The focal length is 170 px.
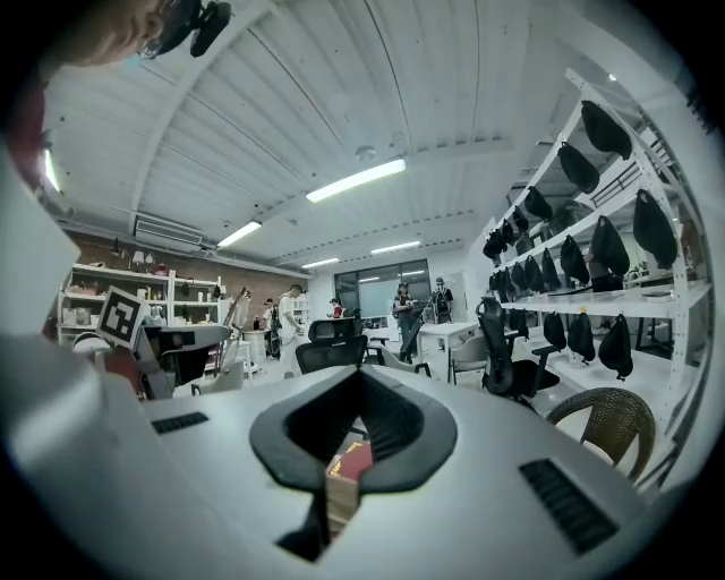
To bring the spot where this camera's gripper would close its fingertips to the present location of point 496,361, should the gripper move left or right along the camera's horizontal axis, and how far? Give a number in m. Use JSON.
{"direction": "right", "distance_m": 1.075}

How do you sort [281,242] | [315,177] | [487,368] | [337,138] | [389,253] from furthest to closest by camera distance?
[389,253]
[281,242]
[315,177]
[337,138]
[487,368]

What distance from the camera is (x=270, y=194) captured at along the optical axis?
7.128ft

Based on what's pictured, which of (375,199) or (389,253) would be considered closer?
(375,199)

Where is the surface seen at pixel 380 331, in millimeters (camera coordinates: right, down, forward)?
(485, 1343, 4698)

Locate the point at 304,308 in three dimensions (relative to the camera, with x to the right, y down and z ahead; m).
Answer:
(-1.634, 0.696, 4.590)

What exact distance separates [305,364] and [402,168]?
1942mm

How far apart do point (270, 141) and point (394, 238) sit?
323.6cm

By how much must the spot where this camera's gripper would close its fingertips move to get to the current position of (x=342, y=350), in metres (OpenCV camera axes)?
(-0.129, 0.400, 1.000)

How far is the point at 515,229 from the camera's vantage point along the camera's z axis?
1223 millimetres

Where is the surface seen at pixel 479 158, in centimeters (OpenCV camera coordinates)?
(135.5, -145.9, 148.4)

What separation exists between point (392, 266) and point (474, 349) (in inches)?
135.76

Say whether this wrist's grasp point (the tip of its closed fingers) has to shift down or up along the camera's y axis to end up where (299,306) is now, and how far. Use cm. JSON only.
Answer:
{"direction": "down", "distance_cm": 57.3}

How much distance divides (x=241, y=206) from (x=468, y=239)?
17.167ft

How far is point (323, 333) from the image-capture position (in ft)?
3.520

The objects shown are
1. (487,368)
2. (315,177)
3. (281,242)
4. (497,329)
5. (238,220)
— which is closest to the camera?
(497,329)

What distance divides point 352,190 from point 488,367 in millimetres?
2730

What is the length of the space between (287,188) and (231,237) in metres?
1.343

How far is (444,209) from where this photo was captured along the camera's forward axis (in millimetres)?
3033

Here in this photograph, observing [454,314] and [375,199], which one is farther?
[454,314]

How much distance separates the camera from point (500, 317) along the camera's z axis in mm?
994

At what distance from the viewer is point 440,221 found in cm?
339.0

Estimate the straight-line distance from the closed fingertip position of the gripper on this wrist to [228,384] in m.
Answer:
1.642

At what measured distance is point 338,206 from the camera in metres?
2.771

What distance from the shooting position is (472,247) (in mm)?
4160

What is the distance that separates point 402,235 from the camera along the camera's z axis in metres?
3.729

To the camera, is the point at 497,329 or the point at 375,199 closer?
the point at 497,329
